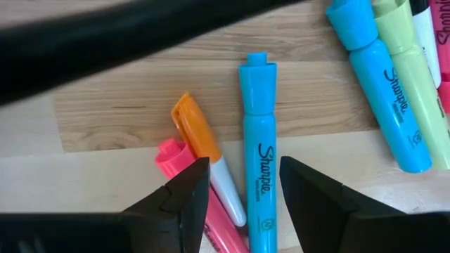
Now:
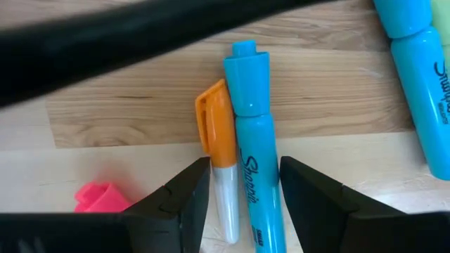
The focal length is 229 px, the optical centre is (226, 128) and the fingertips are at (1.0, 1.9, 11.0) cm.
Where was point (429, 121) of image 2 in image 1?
[388, 120]
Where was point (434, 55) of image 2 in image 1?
[384, 63]
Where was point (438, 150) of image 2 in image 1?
[399, 145]
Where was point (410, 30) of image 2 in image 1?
[362, 43]
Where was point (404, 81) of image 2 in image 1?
[364, 86]
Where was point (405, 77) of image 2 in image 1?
[364, 82]
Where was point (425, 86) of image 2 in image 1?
[381, 90]
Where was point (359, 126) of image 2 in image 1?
[331, 126]
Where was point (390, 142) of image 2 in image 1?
[360, 140]
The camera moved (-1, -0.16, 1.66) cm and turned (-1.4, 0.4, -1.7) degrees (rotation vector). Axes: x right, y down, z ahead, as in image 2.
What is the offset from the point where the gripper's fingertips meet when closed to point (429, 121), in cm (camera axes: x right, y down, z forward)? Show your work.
Match in image 1: (388, 120)
Lens distortion: small
Without the rotation = (388, 120) rotated by (1.4, -0.4, 1.7) degrees = (386, 119)
Disparity in x = 386 − 429 = -43 px
Pixels from centre = 386 − 226 = 160 px
Depth = (focal length × move right − pixels from centre × move ahead) ÷ disparity = (229 × (-1) − 160 × 1.66) ÷ (-43) = (-229 − 265.6) ÷ (-43) = -494.6 ÷ (-43) = 11.5 cm
Right of the camera ≈ 10.4 cm
Down from the camera ≈ -0.4 cm
From the fingertips = (right, down, depth) − fingertips = (10.4, -0.4, 11.5) − (1.0, 1.9, 11.0) = (9.4, -2.3, 0.5) cm
Between the fingers? no
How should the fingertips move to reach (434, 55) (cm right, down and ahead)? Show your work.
Match in image 1: (384, 63)
Lens distortion: small
Without the rotation = (384, 63) rotated by (1.4, -0.4, 1.7) degrees = (385, 62)
Disparity in x = 385 − 434 = -49 px
Pixels from centre = 385 − 226 = 159 px
Depth = (focal length × move right − pixels from centre × move ahead) ÷ disparity = (229 × (-1) − 159 × 1.66) ÷ (-49) = (-229 − 263.94) ÷ (-49) = -492.94 ÷ (-49) = 10.1 cm
Right of the camera = (x − centre x) × depth ÷ focal length = (434 − 226) × 10.1 ÷ 229 = 9.2 cm
Down from the camera = (y − centre y) × depth ÷ focal length = (55 − 128) × 10.1 ÷ 229 = -3.2 cm
From the fingertips = (right, down, depth) − fingertips = (9.2, -3.2, 10.1) − (1.0, 1.9, 11.0) = (8.2, -5.1, -0.9) cm
Between the fingers? no
